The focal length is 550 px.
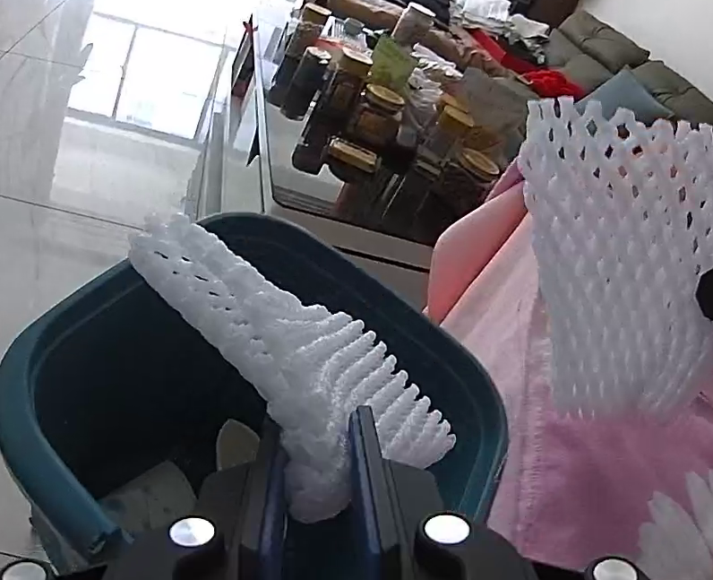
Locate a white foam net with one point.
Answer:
[299, 361]

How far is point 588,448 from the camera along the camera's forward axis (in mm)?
210

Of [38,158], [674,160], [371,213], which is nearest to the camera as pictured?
[674,160]

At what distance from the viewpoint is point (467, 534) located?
76 mm

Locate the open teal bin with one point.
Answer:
(57, 388)

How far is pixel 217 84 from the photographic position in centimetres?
193.4

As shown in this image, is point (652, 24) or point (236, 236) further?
point (652, 24)

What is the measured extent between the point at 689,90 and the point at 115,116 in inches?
92.25

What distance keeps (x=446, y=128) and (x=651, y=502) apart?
0.939 m

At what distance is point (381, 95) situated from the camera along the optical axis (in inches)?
41.52

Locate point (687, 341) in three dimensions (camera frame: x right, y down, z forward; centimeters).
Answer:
(13.4, 2.1, 19.3)

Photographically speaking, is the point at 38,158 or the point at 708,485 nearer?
the point at 708,485

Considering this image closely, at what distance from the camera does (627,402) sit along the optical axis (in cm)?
21.2

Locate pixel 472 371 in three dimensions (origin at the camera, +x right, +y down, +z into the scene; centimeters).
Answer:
(6.4, 4.4, 29.6)

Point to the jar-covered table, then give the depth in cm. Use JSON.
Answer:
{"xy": [281, 173], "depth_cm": 93.4}

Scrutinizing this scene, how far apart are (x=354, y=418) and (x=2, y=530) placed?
2.484 ft

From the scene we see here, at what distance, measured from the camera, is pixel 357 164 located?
1.049 m

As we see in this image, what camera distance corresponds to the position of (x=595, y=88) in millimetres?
2373

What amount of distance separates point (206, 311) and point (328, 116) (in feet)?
3.395

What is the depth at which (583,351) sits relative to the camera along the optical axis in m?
0.217
